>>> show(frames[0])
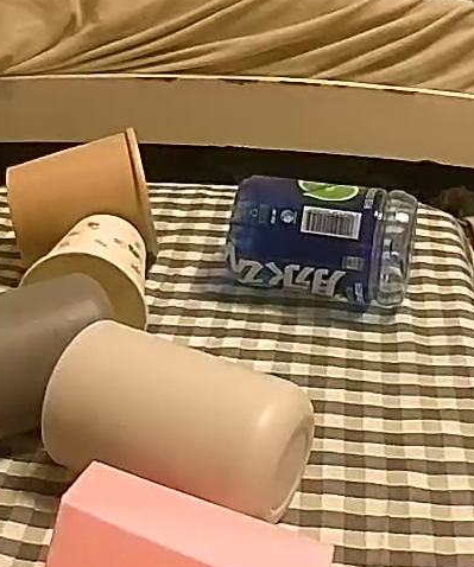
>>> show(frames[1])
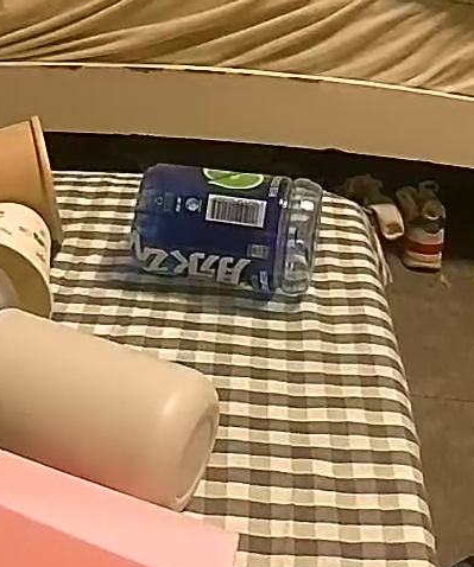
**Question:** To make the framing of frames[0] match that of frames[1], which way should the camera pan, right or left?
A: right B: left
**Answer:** A

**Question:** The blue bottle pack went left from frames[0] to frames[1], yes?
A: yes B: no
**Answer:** A

